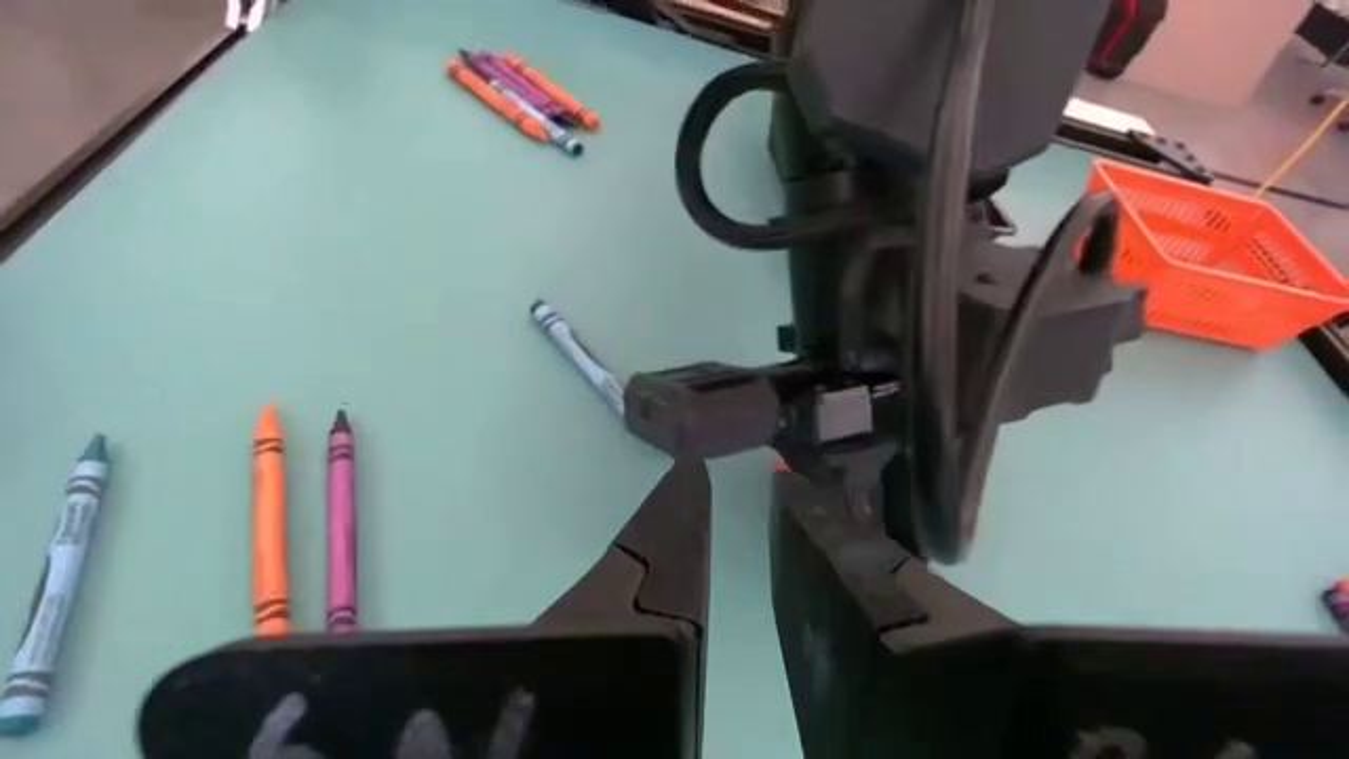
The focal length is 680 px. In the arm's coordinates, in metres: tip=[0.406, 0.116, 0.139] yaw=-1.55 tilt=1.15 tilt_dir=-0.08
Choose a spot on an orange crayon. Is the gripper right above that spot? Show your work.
Orange crayon: pixel (268, 466)
Going straight down, the gripper lands at: (622, 749)
Error right in the image ~ -0.125 m
Error up in the image ~ 0.074 m
Image right, in the arm's axes = (cos(yaw), sin(yaw)) = (cos(-1.55), sin(-1.55)) = (0.021, -1.000)
Image up, in the arm's axes = (-sin(yaw), cos(yaw)) = (1.000, 0.021)
Move = error right * image right + error up * image up = -0.125 * (0.021, -1.000) + 0.074 * (1.000, 0.021) = (0.071, 0.127) m
Goal = tip + move = (0.406, 0.116) + (0.071, 0.127) = (0.477, 0.243) m
Distance to move = sqrt(0.071**2 + 0.127**2) = 0.145 m
Lined up (within 0.02 m)? 0.145 >= 0.02, so no
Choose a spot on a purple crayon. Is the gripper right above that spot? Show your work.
Purple crayon: pixel (340, 435)
Going straight down, the gripper lands at: (622, 749)
Error right in the image ~ -0.108 m
Error up in the image ~ 0.090 m
Image right, in the arm's axes = (cos(yaw), sin(yaw)) = (cos(-1.55), sin(-1.55)) = (0.021, -1.000)
Image up, in the arm's axes = (-sin(yaw), cos(yaw)) = (1.000, 0.021)
Move = error right * image right + error up * image up = -0.108 * (0.021, -1.000) + 0.090 * (1.000, 0.021) = (0.088, 0.110) m
Goal = tip + move = (0.406, 0.116) + (0.088, 0.110) = (0.494, 0.226) m
Distance to move = sqrt(0.088**2 + 0.110**2) = 0.141 m
Lined up (within 0.02 m)? 0.141 >= 0.02, so no
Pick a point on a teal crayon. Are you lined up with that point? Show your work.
Teal crayon: pixel (26, 692)
Going straight down, the gripper lands at: (622, 749)
Error right in the image ~ -0.148 m
Error up in the image ~ -0.003 m
Image right, in the arm's axes = (cos(yaw), sin(yaw)) = (cos(-1.55), sin(-1.55)) = (0.021, -1.000)
Image up, in the arm's axes = (-sin(yaw), cos(yaw)) = (1.000, 0.021)
Move = error right * image right + error up * image up = -0.148 * (0.021, -1.000) + (-0.003) * (1.000, 0.021) = (-0.006, 0.148) m
Goal = tip + move = (0.406, 0.116) + (-0.006, 0.148) = (0.400, 0.264) m
Distance to move = sqrt((-0.006)**2 + 0.148**2) = 0.148 m
Lined up (within 0.02 m)? 0.148 >= 0.02, so no
